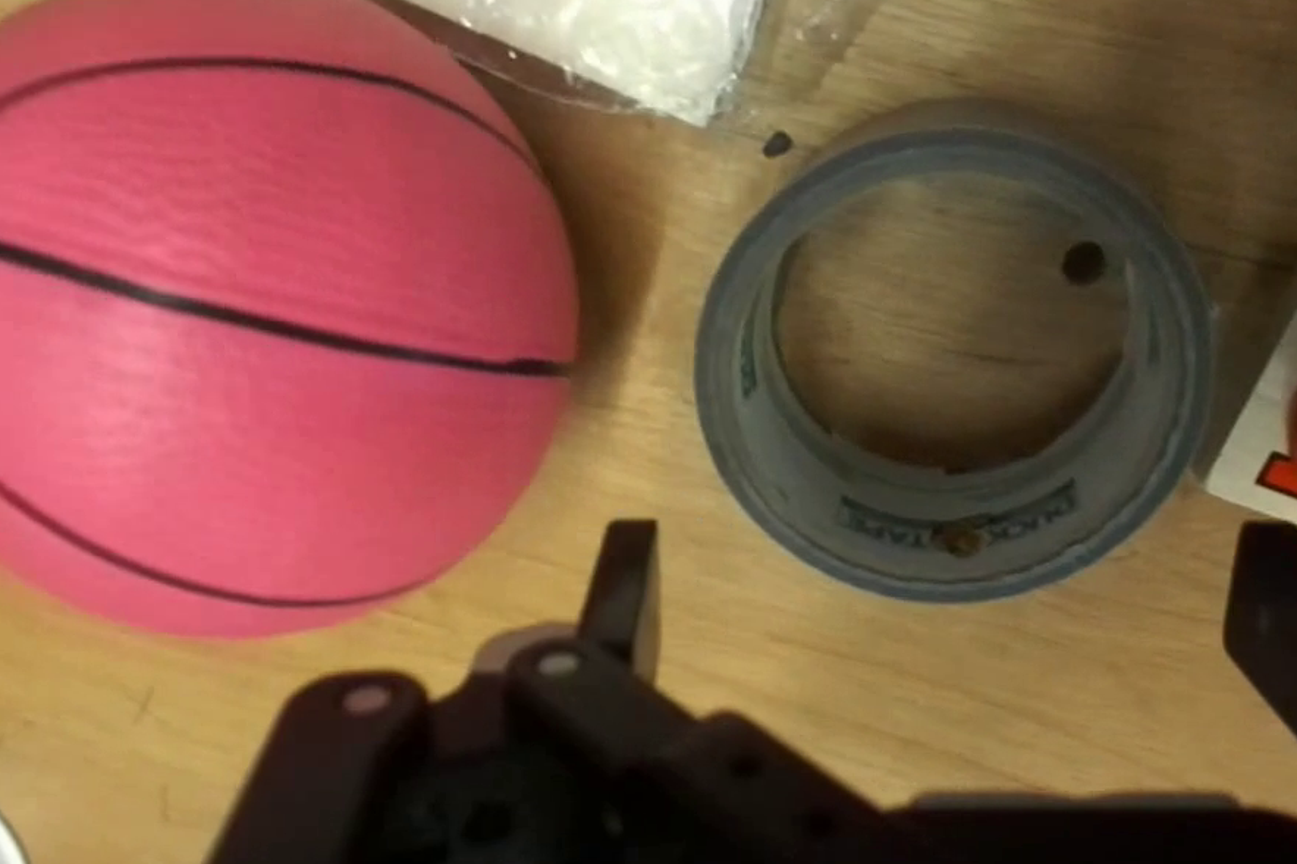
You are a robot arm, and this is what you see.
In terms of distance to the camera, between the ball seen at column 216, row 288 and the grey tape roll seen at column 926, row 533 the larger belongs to the grey tape roll.
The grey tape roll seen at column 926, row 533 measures 89 millimeters across.
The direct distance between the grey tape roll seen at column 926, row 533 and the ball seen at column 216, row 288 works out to 138 millimeters.
